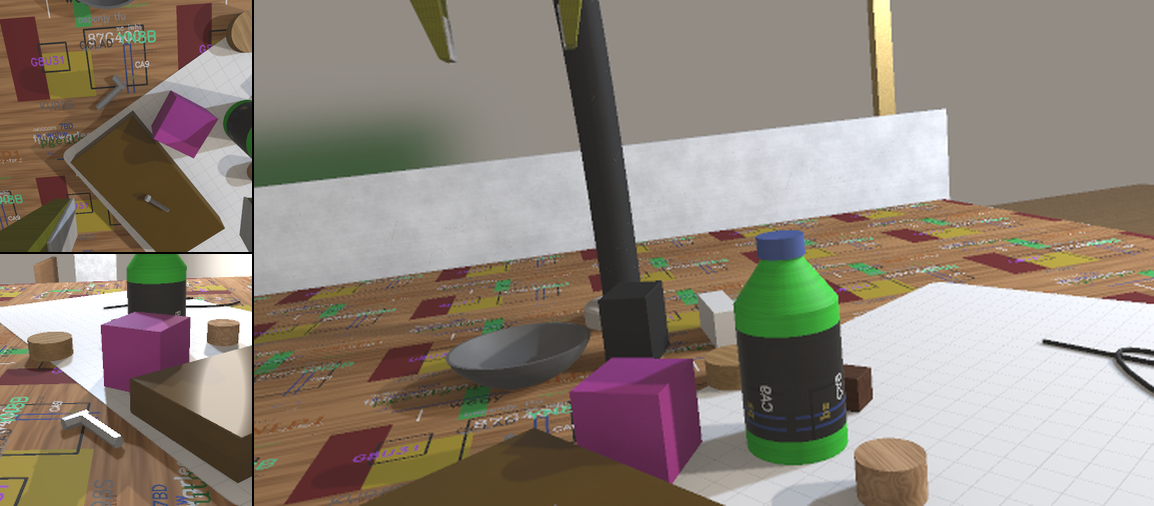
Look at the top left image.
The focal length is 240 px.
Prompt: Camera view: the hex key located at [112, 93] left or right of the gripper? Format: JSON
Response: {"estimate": "left"}

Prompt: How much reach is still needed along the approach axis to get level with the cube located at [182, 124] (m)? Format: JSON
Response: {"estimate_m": 0.206}

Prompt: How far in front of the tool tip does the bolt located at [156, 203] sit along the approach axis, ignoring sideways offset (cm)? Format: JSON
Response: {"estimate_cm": 23.2}

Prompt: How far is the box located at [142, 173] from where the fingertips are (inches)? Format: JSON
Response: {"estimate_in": 10.1}

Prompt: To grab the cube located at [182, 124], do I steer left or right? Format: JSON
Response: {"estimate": "right"}

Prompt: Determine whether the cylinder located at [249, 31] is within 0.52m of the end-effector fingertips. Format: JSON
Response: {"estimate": true}

